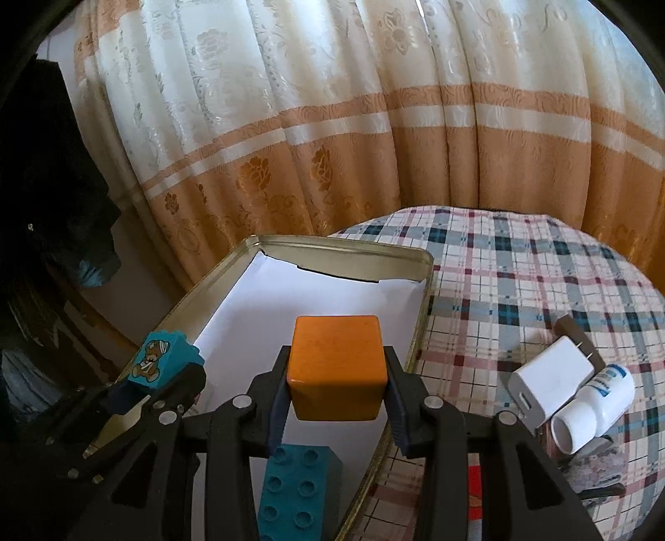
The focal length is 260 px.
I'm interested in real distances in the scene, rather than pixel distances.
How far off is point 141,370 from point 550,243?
1.307 feet

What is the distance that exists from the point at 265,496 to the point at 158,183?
2.904ft

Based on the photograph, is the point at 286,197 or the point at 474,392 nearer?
the point at 474,392

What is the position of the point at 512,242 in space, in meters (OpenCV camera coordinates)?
(0.208, -0.051, 0.244)

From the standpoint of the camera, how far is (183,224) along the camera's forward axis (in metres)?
0.728

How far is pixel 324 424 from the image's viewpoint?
5.95 inches

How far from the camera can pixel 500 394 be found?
0.462ft

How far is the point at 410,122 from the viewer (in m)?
0.319

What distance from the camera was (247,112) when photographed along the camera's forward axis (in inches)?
16.68

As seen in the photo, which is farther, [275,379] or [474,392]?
[474,392]

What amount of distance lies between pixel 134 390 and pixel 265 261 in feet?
0.646

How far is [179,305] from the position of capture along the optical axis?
199 mm

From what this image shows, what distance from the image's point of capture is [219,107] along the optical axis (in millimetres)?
391

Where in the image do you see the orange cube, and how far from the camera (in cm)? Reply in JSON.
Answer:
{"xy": [335, 366], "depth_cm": 9.6}

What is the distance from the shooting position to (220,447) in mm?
55

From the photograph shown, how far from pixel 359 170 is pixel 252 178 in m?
0.242

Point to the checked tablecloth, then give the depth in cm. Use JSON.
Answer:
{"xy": [519, 283], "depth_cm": 20.6}

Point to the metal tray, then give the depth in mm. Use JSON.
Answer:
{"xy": [362, 256], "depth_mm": 232}

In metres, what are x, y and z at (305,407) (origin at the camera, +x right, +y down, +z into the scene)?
(-0.013, 0.052, 0.101)

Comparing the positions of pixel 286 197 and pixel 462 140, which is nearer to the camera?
pixel 462 140
